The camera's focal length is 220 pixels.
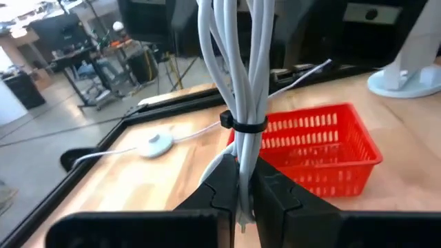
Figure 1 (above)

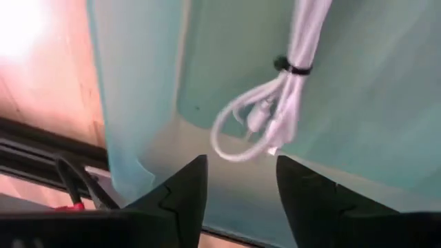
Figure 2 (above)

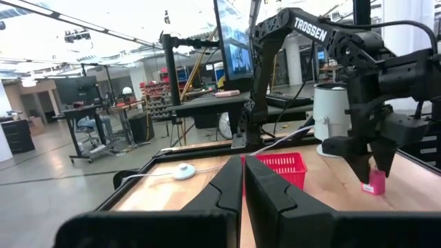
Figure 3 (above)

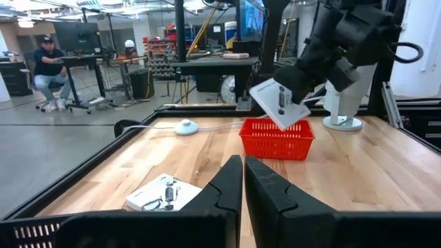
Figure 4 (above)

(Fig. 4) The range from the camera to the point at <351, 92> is 0.584 meters.
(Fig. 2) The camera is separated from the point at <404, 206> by 0.198 meters.
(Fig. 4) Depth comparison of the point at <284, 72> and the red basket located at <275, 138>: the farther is the red basket located at <275, 138>.
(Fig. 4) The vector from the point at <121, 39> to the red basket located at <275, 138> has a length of 4.272 meters.
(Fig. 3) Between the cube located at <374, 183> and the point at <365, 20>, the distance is 0.472 meters.
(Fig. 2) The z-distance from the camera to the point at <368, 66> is 0.136 meters.
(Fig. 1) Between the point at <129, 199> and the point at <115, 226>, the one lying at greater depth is the point at <129, 199>.
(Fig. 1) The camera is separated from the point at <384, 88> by 0.501 meters.
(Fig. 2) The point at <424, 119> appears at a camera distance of 0.153 meters.
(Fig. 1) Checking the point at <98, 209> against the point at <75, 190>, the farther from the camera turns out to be the point at <75, 190>.
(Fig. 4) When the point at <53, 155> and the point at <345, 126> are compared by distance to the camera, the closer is the point at <345, 126>.
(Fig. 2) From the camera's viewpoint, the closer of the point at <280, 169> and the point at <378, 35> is the point at <280, 169>.
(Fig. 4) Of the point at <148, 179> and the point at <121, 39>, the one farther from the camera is the point at <121, 39>.
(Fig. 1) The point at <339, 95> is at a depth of 0.560 meters.
